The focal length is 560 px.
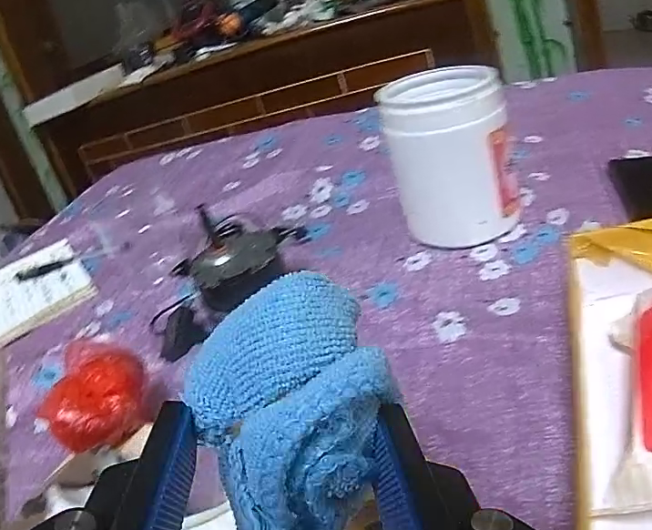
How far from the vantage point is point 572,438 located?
21.3 cm

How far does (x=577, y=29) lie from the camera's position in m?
1.132

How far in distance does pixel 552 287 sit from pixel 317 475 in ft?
0.808

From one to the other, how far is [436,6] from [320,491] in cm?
117.8

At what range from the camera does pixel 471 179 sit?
34.4 centimetres

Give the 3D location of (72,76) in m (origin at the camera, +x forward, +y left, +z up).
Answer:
(1.520, 0.765, 0.585)

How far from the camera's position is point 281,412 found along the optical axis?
0.099m

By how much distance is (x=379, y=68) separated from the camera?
1.175 metres

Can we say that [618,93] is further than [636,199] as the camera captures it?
Yes

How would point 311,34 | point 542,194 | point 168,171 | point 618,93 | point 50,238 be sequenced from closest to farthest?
point 542,194, point 618,93, point 50,238, point 168,171, point 311,34

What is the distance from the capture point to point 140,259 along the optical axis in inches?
19.80

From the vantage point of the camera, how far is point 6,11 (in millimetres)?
1303

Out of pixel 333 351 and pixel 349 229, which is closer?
pixel 333 351

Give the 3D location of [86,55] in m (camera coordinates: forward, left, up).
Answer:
(1.496, 0.712, 0.640)

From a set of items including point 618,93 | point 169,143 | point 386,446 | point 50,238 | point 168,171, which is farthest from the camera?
point 169,143

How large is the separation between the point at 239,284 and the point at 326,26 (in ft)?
3.163

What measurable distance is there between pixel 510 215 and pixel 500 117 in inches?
2.63

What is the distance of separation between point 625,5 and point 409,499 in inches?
186.12

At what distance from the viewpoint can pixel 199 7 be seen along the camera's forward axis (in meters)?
1.263

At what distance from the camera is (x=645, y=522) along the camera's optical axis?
164 mm

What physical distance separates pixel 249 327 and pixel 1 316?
47.7 cm

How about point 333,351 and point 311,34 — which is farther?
point 311,34

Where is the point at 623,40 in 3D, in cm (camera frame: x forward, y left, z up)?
(347.0, -221.5, 163.5)
